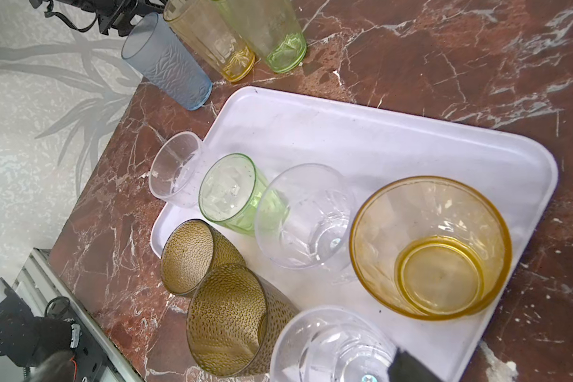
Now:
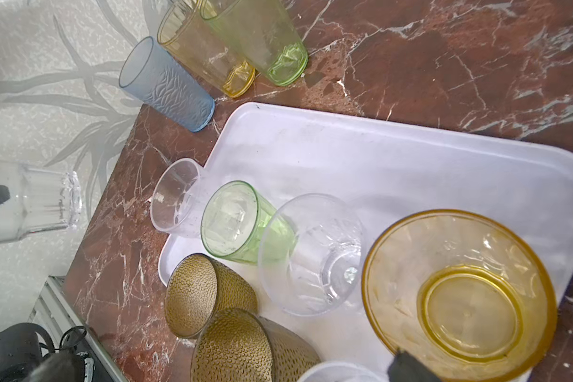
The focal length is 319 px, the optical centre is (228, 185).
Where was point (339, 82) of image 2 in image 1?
[335, 72]
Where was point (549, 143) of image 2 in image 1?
[517, 133]
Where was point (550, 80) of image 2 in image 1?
[522, 79]
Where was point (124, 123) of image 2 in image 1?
[118, 101]
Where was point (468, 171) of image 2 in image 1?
[446, 155]
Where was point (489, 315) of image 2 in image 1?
[456, 278]
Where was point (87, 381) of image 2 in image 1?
[73, 345]
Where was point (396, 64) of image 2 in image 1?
[388, 58]
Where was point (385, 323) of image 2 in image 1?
[367, 275]
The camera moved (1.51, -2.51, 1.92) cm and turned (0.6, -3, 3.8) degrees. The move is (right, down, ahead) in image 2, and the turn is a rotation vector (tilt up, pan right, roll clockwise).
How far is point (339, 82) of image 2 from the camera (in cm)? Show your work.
Same point in image 1: (335, 72)
Lens distortion: small, but non-square pixels can throw off triangulation
Estimated depth ≈ 38.8 cm
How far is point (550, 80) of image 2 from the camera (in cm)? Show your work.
Same point in image 1: (522, 79)
Lens distortion: small, but non-square pixels can throw off triangulation
Estimated depth ≈ 24.8 cm
